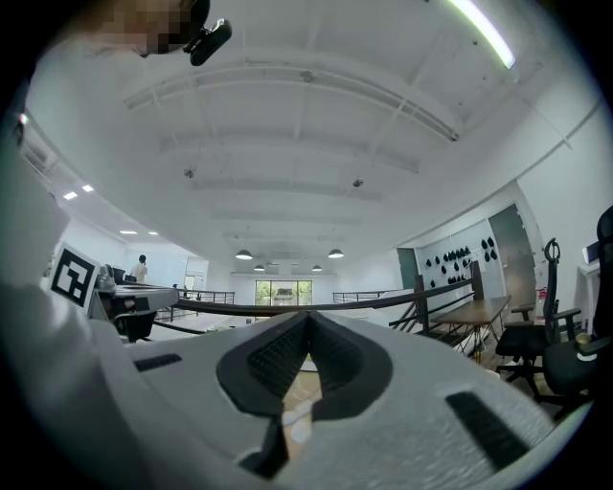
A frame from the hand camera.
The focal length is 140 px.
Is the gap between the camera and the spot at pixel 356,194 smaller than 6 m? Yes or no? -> yes
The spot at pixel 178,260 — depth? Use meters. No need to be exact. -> 4.6 m
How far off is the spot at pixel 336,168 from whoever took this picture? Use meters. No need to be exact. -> 3.0 m
